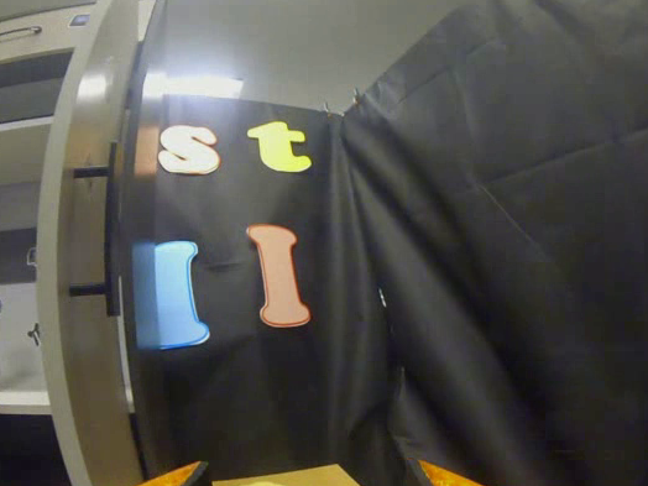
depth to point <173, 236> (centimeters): 93.8
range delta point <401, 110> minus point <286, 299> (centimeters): 15.0
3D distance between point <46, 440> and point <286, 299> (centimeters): 69.8
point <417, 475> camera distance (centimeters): 11.7
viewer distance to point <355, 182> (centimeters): 135.7
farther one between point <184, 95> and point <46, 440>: point <184, 95>
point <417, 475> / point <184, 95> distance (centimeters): 143.2
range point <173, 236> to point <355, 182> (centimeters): 67.6
